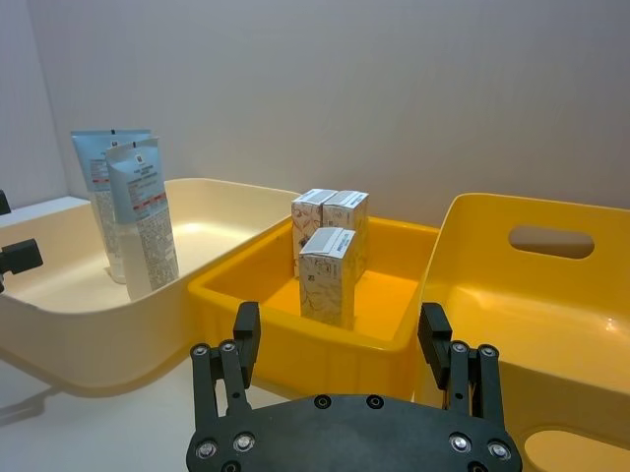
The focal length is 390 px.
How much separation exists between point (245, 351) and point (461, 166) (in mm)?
368

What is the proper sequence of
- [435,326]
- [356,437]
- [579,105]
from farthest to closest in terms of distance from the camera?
1. [579,105]
2. [435,326]
3. [356,437]

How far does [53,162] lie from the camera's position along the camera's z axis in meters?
0.768

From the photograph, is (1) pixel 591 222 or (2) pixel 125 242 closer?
(2) pixel 125 242

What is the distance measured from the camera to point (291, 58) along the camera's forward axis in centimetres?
48.5

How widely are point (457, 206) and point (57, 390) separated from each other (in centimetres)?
40.1

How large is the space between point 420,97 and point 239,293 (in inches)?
11.46

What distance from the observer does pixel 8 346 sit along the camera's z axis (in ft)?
1.063

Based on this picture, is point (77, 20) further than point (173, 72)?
Yes

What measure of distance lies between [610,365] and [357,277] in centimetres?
25.3

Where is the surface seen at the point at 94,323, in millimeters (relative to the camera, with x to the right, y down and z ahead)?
(-154, 60, 266)

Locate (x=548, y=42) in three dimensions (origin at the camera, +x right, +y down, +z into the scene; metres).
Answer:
(0.222, -0.185, 0.366)

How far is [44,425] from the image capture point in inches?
10.79

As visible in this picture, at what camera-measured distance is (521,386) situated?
0.174 meters

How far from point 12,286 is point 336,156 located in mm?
401

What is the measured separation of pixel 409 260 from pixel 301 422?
371mm

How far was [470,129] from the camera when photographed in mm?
422

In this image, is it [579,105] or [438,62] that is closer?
[579,105]

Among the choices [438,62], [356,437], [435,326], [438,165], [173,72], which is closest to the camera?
[356,437]

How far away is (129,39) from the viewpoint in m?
0.592

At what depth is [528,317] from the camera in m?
0.406

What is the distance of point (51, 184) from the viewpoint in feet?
2.532

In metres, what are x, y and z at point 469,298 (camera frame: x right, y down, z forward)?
(0.172, 0.071, 0.436)
